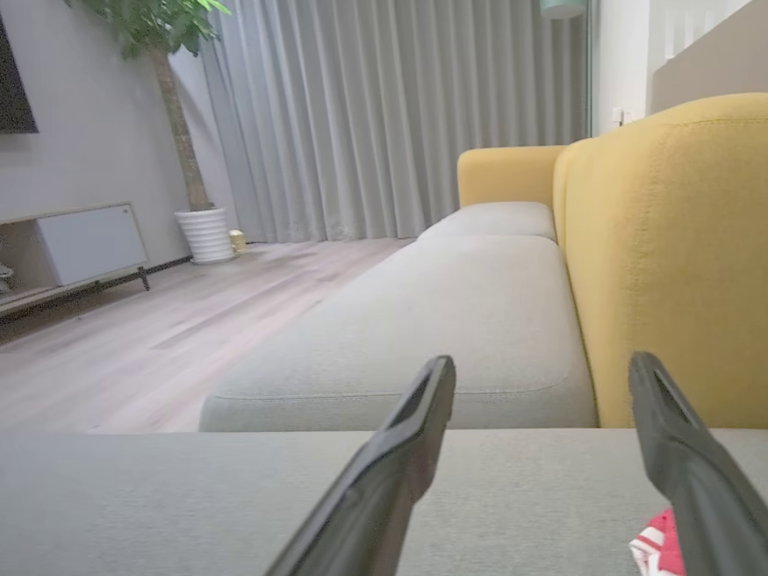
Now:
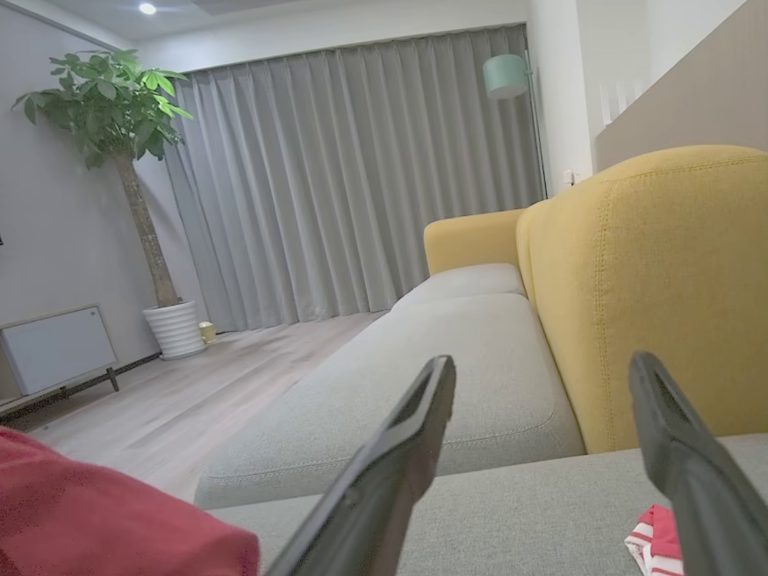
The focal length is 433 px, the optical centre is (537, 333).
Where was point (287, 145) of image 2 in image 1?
[325, 51]
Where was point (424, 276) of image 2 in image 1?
[454, 206]
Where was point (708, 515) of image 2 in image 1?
on the gripper
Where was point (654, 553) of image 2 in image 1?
[662, 567]
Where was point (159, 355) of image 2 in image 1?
[189, 258]
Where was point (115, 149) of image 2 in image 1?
[150, 41]
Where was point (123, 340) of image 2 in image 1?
[154, 240]
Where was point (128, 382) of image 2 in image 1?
[159, 282]
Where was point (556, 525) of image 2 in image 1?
[557, 510]
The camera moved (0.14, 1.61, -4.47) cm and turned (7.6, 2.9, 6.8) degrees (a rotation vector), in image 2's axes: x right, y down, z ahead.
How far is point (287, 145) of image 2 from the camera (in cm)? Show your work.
Match in image 1: (325, 51)
Lens distortion: small
Without the rotation = (325, 51) rotated by (-7.6, -2.9, -6.8) degrees = (286, 147)
Shift in y = 147 - 145 = 2 px, too small to triangulate
Depth by eye ≈ 341.2 cm
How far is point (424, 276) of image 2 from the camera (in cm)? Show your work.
Match in image 1: (454, 206)
Lens distortion: small
Without the rotation = (454, 206) rotated by (-7.6, -2.9, -6.8) degrees = (423, 277)
Shift in x = 423 - 424 = -1 px, too small to triangulate
Depth by eye ≈ 376.5 cm
